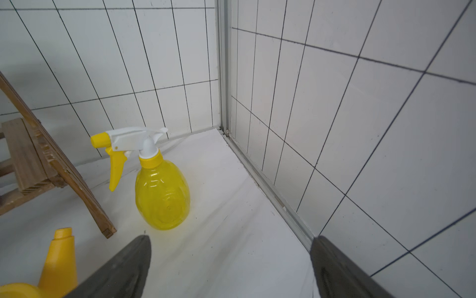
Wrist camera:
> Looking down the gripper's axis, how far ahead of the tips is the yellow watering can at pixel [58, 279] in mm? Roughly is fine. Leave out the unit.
31
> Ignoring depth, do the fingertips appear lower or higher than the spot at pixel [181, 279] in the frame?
higher
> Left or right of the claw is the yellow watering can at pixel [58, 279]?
left
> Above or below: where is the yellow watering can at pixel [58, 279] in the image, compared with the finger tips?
below
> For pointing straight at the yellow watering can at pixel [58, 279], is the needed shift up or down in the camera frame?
down
